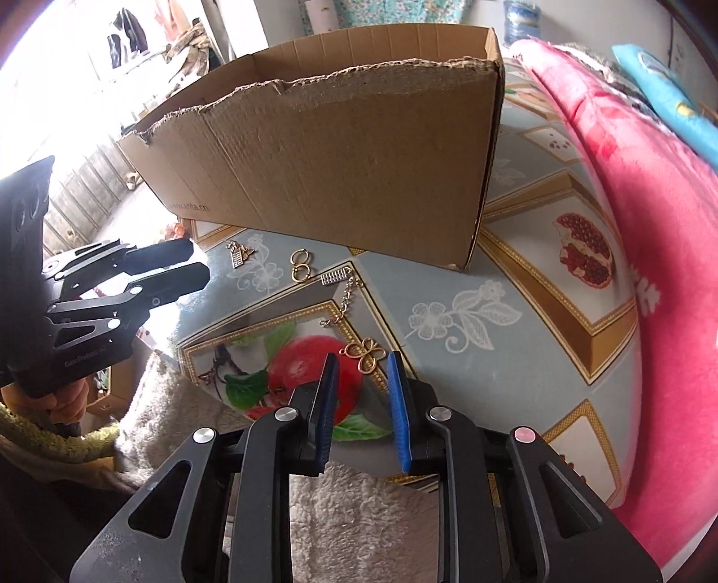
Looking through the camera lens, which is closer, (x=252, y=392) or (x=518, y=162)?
(x=252, y=392)

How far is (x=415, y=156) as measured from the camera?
0.317ft

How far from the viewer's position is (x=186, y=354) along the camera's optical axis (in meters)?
0.152

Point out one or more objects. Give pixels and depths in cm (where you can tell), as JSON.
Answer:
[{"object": "white fluffy cloth", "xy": [350, 516], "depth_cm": 10.1}, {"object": "butterfly charm", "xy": [365, 352], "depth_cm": 13.6}, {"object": "pink blanket", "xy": [664, 251]}]

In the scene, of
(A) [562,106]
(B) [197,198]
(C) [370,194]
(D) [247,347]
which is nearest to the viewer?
(C) [370,194]

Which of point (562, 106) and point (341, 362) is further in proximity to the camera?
point (562, 106)

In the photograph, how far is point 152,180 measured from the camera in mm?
183

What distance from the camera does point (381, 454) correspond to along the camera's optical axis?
11.1 cm

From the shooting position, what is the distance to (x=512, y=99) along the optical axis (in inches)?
10.41

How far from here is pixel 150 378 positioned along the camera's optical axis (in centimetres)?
16.8

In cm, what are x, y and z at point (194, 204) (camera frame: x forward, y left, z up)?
(19.8, 15.1, 8.0)

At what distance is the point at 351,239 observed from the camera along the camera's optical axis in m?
0.164

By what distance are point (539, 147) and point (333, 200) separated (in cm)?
21.8

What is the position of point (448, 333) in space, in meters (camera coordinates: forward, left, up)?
(0.135, -0.041, -0.019)

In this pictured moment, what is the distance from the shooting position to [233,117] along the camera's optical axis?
0.101 m

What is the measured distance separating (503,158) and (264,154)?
0.194 metres

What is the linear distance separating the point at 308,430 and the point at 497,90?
0.119 m

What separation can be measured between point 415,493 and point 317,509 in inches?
1.90
